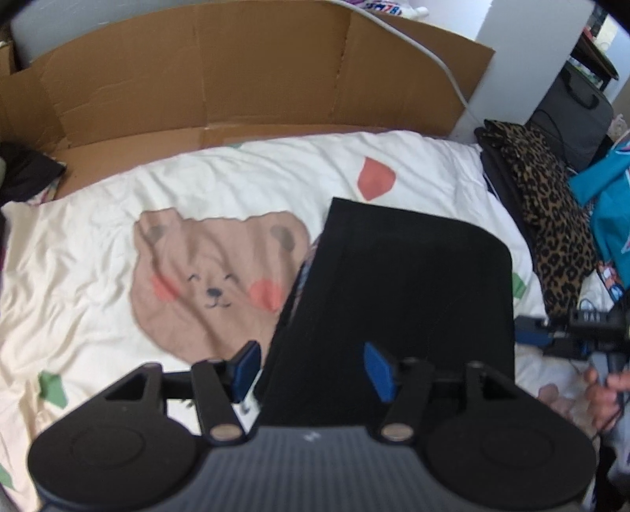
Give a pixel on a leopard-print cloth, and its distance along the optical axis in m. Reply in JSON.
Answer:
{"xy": [552, 221], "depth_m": 0.301}

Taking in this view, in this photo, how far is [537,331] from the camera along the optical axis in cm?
24.0

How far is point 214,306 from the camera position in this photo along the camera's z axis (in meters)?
0.28

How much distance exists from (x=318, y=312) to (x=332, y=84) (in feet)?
1.12

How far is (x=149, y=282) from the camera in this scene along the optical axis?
0.891 feet

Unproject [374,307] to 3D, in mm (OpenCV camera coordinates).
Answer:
(56, 28, 251)

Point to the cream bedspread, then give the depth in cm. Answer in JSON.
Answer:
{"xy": [99, 284], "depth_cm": 26.2}

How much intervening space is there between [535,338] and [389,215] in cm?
21.5

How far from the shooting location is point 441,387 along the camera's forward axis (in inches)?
3.20

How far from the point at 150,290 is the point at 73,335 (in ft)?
0.37

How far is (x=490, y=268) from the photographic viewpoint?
0.29 metres

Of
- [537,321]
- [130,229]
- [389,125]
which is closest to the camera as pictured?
[537,321]

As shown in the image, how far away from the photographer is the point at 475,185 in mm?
392

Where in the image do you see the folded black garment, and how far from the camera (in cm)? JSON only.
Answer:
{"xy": [398, 292], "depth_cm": 25.8}

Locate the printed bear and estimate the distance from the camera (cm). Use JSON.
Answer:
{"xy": [213, 276], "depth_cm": 28.7}

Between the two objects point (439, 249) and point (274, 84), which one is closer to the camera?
point (439, 249)

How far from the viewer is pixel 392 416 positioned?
6.6cm

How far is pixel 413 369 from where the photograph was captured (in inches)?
3.48

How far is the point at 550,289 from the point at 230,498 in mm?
456

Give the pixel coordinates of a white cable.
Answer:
(444, 67)

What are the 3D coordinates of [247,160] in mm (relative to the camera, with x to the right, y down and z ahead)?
(-86, -155, 360)

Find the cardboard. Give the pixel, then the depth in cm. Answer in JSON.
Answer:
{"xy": [245, 79], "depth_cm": 35.1}
